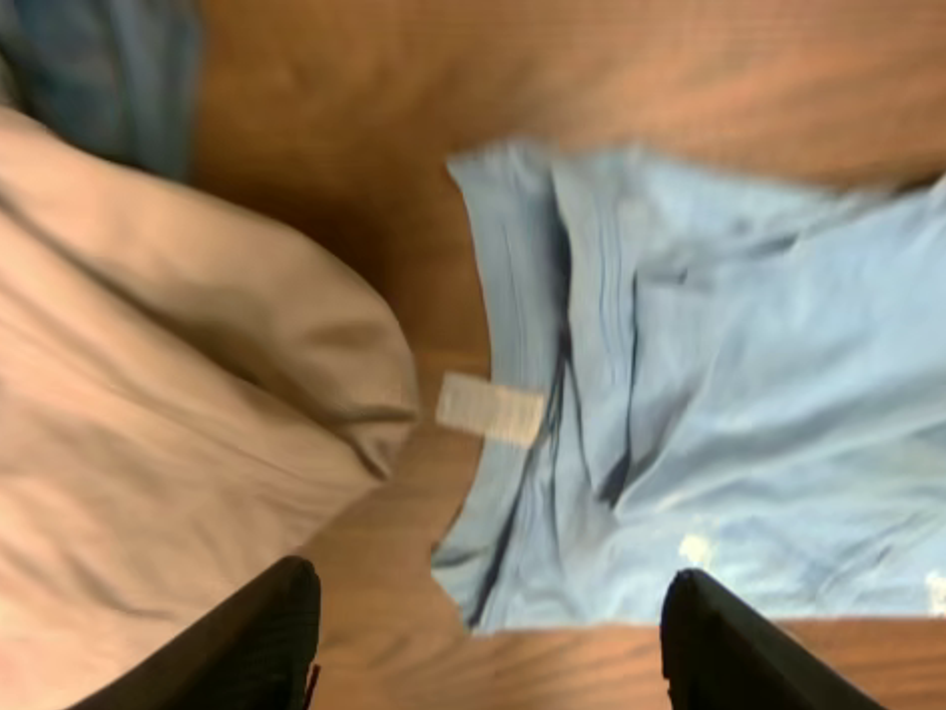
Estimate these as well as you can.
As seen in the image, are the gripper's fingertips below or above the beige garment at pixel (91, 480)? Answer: below
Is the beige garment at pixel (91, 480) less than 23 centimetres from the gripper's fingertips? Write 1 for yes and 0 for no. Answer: 1
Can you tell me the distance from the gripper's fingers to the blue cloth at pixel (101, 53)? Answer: 9.8 inches
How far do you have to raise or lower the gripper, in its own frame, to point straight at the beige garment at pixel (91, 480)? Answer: 2.2 inches down
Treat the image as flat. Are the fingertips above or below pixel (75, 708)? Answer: above
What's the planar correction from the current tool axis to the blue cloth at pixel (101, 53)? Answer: 5.7 inches left / 2.8 inches up
